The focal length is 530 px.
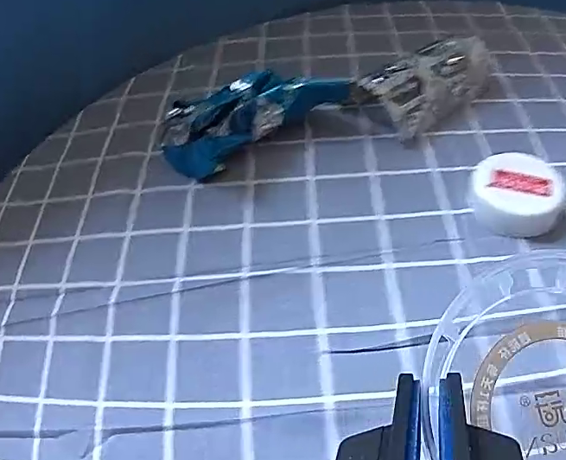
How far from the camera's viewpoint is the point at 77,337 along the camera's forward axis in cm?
19.3

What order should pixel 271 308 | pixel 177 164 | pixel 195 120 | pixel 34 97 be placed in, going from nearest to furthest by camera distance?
pixel 271 308
pixel 195 120
pixel 177 164
pixel 34 97

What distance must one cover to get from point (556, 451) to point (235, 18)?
12.18 inches

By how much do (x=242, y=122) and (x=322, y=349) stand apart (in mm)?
112

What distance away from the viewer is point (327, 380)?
0.167 meters

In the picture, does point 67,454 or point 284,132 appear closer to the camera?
point 67,454

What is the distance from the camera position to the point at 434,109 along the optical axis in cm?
24.3

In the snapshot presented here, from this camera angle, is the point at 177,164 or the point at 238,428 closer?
the point at 238,428

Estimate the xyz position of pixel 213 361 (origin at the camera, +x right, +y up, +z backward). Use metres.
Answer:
(-0.025, -0.044, -0.178)

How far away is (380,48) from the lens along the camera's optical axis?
0.300m

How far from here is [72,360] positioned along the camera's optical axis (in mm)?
186

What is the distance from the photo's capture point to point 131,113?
0.286m

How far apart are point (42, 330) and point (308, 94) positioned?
0.504 ft

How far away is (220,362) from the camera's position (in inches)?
6.98

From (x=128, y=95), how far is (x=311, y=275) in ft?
0.576

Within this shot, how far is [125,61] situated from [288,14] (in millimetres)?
115

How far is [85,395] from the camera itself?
0.578ft

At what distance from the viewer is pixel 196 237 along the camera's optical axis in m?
0.217

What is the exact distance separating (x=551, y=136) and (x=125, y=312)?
0.207m

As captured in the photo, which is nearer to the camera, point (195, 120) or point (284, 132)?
point (195, 120)

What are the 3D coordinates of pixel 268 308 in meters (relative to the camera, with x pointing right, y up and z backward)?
(-0.006, -0.027, -0.189)

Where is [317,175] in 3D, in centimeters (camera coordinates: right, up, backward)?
(1.5, 2.3, -23.2)

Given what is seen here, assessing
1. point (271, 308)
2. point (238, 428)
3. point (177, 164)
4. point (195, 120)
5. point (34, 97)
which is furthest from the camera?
point (34, 97)
